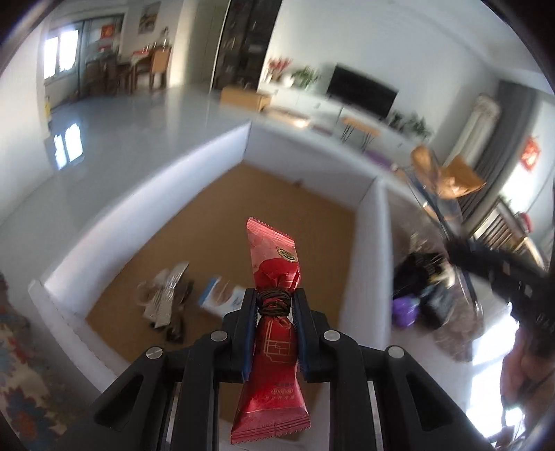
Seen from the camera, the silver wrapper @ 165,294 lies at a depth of 22.3 cm.
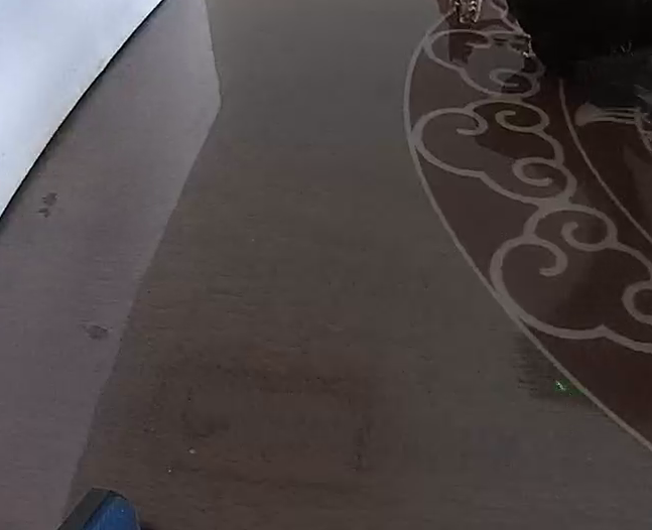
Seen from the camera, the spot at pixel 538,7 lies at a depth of 18.9 cm.
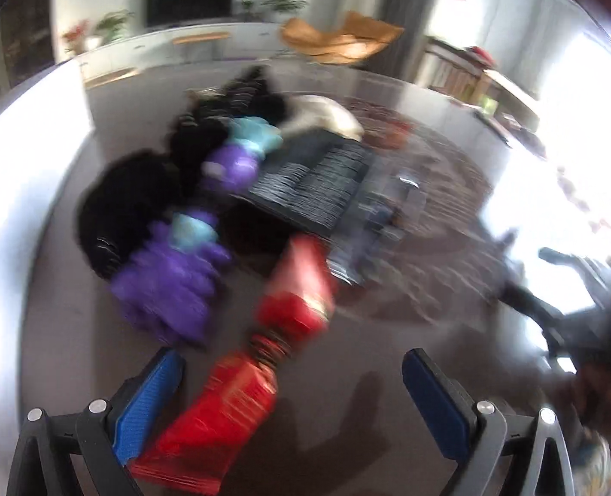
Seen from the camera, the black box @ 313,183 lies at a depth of 16.2 cm.
